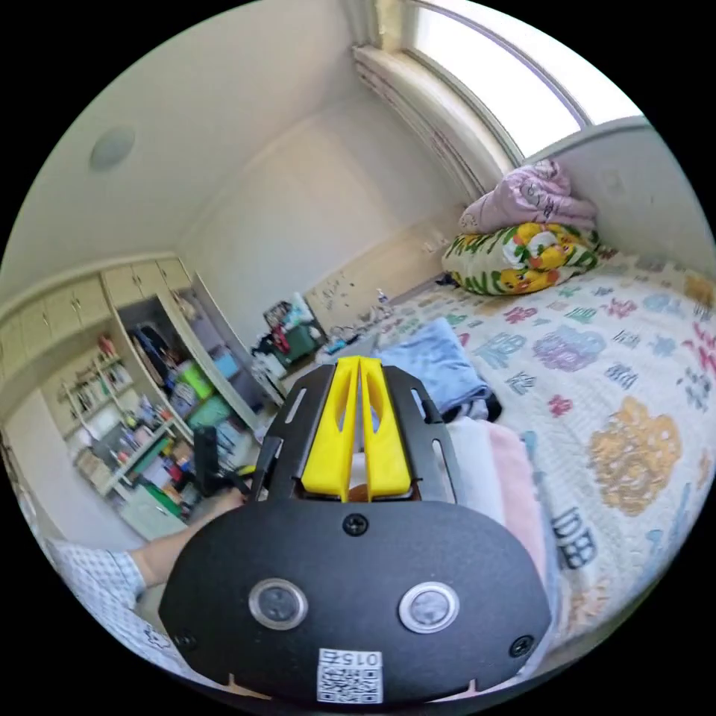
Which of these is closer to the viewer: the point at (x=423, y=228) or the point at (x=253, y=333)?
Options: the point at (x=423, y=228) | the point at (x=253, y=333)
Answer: the point at (x=423, y=228)
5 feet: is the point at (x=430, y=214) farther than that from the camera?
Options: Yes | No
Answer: Yes
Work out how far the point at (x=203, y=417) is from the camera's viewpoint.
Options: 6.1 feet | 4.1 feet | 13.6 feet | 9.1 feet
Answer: 9.1 feet
